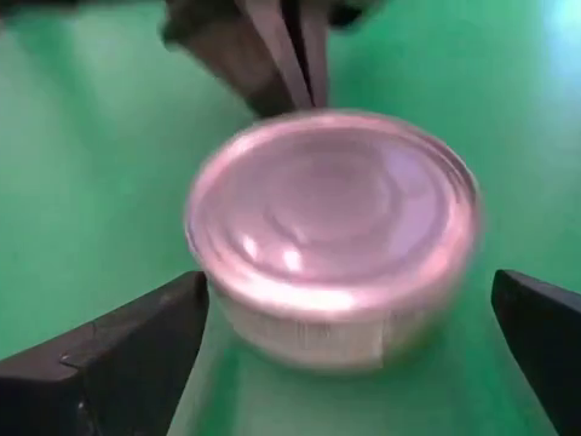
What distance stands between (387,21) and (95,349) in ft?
0.99

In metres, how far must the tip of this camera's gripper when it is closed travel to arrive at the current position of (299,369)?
0.03

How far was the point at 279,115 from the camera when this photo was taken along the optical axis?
0.537 feet

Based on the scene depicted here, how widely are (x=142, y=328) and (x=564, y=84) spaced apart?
24.8 centimetres

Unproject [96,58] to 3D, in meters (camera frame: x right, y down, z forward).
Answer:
(-0.132, -0.109, 0.277)

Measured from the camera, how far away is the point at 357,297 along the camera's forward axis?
8.1 centimetres

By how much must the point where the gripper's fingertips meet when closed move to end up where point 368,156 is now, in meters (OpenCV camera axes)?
(0.005, -0.037, 0.004)

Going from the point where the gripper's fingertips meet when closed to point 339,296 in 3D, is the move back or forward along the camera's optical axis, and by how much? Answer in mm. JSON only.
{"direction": "back", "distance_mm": 27}

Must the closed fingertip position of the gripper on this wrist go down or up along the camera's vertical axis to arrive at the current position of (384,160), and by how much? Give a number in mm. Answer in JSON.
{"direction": "up", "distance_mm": 35}

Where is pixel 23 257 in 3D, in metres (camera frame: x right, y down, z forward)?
(-0.101, 0.015, 0.155)

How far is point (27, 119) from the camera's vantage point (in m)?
0.23

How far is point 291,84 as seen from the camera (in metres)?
0.15

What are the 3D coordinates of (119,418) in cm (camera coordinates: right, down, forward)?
(-3.0, 3.5, 7.0)

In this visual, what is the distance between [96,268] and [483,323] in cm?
13.5

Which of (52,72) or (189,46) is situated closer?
(189,46)

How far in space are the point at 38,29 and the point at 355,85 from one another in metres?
0.27

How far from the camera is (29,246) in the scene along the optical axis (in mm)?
159

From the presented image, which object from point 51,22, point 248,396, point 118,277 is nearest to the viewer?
point 248,396

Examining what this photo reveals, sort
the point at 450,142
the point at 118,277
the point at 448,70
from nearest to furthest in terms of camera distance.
the point at 118,277 → the point at 450,142 → the point at 448,70

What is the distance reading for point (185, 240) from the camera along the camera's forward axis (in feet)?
0.51

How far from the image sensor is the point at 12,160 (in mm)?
200

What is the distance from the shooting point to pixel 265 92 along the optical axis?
16.2 cm

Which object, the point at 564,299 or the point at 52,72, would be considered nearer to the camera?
the point at 564,299

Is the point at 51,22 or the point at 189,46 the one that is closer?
the point at 189,46

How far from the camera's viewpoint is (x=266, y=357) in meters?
0.12

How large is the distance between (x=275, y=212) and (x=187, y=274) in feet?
0.09

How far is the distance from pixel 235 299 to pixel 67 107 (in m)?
0.20
